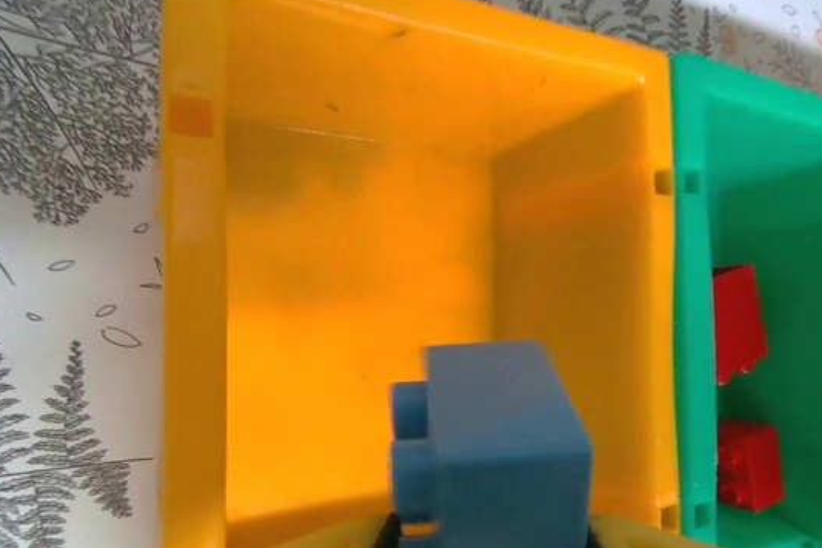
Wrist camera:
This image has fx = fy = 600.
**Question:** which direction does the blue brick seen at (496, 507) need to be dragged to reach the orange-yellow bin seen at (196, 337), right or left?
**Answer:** left

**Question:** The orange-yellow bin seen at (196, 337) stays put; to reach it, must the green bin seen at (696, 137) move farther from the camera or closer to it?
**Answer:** closer

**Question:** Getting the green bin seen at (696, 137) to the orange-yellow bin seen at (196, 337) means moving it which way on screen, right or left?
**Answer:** left

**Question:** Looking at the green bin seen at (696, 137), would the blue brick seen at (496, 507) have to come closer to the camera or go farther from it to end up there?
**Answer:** farther

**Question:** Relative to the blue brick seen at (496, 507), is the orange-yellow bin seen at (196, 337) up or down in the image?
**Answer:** up

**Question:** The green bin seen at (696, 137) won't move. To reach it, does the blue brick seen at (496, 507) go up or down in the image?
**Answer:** up

